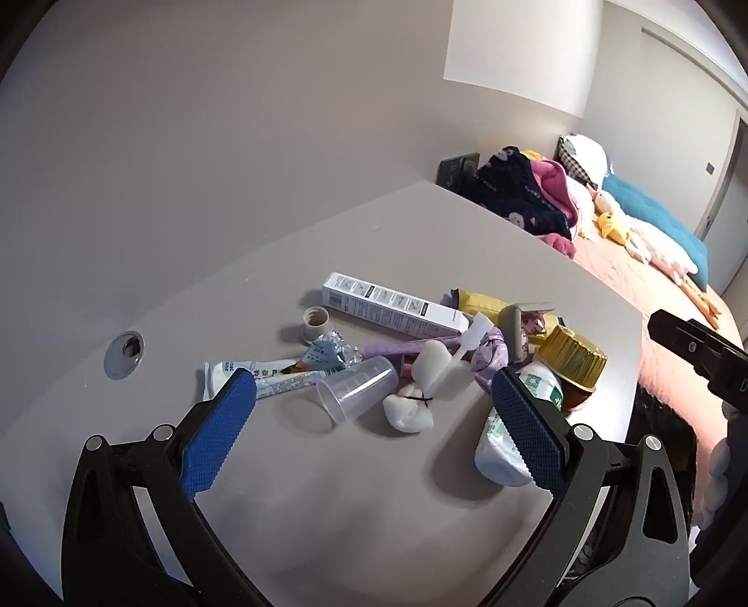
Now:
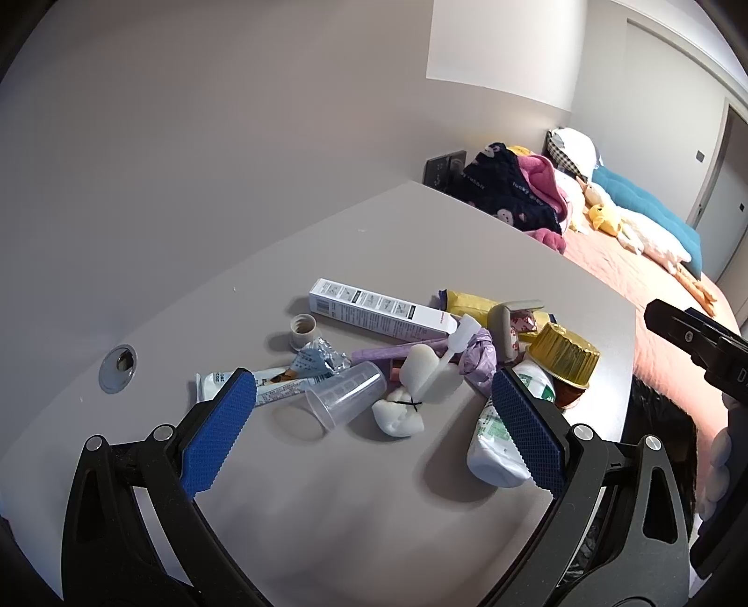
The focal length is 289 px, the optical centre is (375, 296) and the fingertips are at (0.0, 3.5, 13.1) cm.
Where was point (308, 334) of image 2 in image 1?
[320, 327]
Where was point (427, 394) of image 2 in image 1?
[438, 390]
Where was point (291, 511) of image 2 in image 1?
[294, 504]
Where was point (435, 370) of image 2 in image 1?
[448, 366]
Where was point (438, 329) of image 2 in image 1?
[450, 327]
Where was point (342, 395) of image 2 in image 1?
[353, 388]
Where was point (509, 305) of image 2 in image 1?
[521, 306]
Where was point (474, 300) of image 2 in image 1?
[486, 300]
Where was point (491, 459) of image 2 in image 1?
[499, 457]
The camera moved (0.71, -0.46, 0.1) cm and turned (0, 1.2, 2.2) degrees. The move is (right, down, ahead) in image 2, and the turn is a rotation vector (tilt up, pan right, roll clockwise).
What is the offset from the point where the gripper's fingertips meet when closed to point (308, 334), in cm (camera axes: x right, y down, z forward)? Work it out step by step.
Same point in image 1: (320, 327)
Lens distortion: small
Without the rotation = (320, 327) rotated by (0, -1.2, -2.2) degrees = (315, 329)
Shift in x = 315 - 308 = 7 px, too small to triangulate
Estimated depth: about 25.5 cm
Right of the camera: about -6.1 cm
Down from the camera: about 3.4 cm
From the fingertips = (right, down, depth) - fingertips = (-6.1, 3.4, 25.5) - (0.0, 3.5, 13.1) = (-6.1, -0.1, 12.4) cm
Would closing now pinch that exact spot? no
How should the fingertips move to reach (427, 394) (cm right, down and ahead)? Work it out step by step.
Same point in image 1: (438, 390)
Lens distortion: small
Without the rotation = (438, 390) rotated by (0, -1.2, -2.2) degrees = (435, 387)
Shift in x = 435 - 427 = 8 px, too small to triangulate
Estimated depth: about 20.9 cm
Right of the camera: about 4.0 cm
Down from the camera: about 7.5 cm
From the fingertips = (right, down, depth) - fingertips = (4.0, 7.5, 20.9) - (0.0, 3.5, 13.1) = (4.0, 4.0, 7.8) cm
Would closing now pinch that exact spot? no
